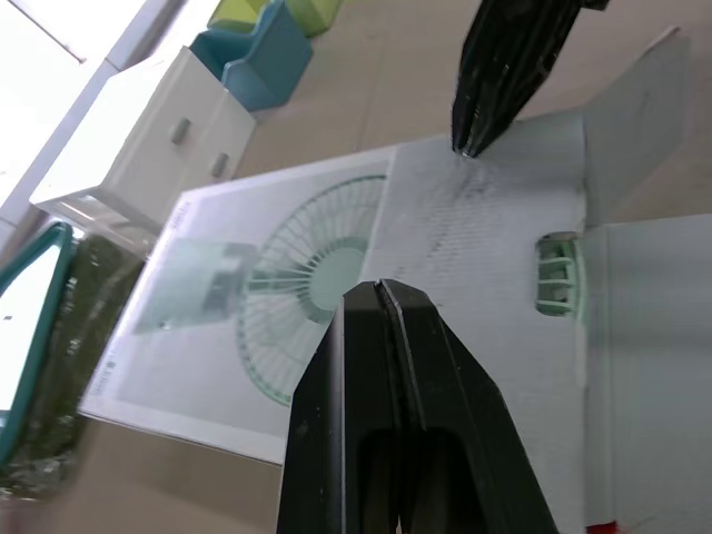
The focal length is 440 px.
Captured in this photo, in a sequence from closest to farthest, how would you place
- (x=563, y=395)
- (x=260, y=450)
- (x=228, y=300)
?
(x=563, y=395)
(x=260, y=450)
(x=228, y=300)

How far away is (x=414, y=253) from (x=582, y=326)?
7.0cm

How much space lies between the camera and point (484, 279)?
15.7 cm

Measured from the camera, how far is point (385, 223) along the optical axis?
0.653 feet

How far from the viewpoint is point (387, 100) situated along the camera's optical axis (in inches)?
15.63

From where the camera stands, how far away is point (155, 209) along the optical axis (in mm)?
395

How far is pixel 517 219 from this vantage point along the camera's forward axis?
162 mm

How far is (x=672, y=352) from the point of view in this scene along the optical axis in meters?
0.186

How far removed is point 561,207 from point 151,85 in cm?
43.4

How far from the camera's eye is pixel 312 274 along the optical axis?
211mm

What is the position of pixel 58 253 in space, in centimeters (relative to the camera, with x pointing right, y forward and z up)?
(-30.2, 43.2, 0.9)

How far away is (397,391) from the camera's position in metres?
0.064

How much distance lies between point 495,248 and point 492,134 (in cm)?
5.0

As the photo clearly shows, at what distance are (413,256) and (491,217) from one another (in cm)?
3.4

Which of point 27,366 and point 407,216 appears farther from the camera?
point 27,366

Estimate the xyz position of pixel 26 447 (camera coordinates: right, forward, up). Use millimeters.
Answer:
(-270, 346, -150)

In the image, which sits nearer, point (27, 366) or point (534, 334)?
point (534, 334)

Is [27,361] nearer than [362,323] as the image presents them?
No

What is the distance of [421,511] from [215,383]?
166 mm

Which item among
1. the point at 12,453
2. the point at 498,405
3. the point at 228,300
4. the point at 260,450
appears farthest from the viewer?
the point at 12,453

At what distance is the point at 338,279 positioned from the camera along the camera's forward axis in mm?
200

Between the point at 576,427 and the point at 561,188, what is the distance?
0.085 metres

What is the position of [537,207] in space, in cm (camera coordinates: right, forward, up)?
(6.6, 16.0, 2.0)
